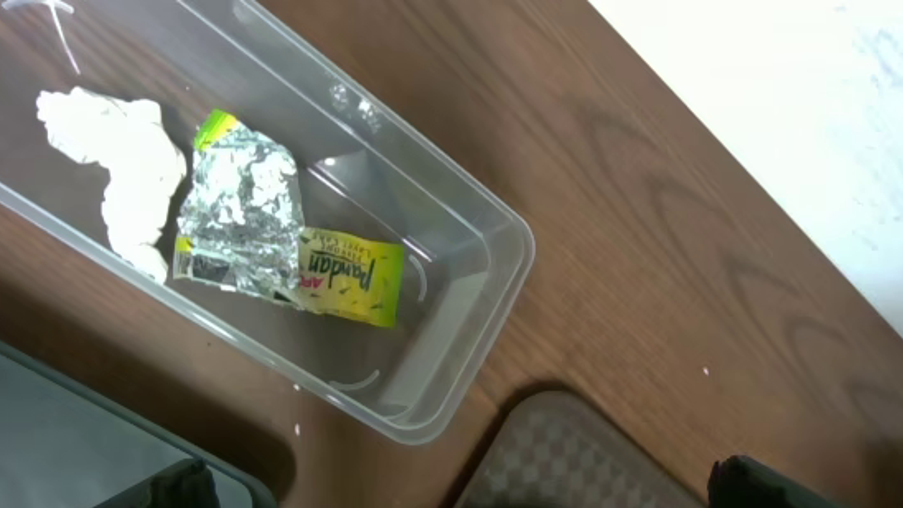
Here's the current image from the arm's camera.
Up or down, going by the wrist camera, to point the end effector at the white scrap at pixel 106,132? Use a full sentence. As shown by the wrist cam, the gripper reaches the white scrap at pixel 106,132 in aim by moving up.
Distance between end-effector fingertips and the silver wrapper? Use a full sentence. The Euclidean distance from the gripper fingertips to the silver wrapper is 24.9 centimetres.
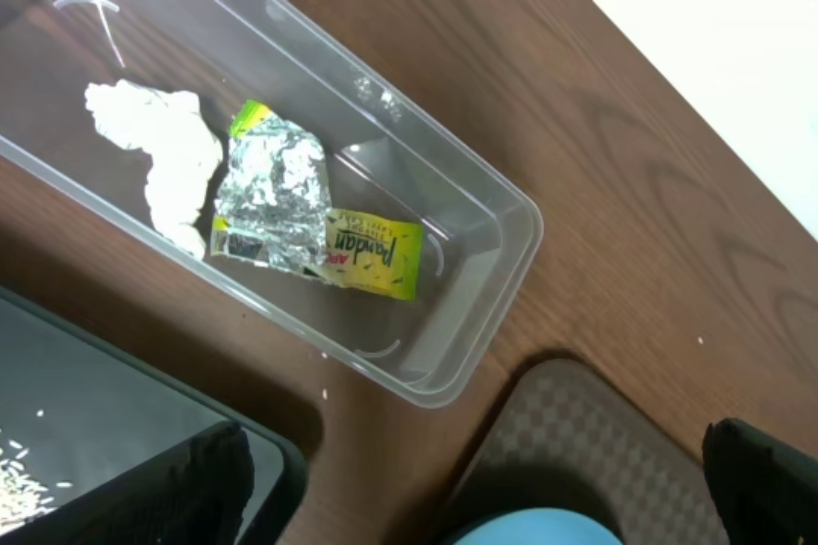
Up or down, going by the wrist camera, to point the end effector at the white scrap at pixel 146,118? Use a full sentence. As shown by the wrist cam, the gripper reaches the white scrap at pixel 146,118 in aim by moving up.
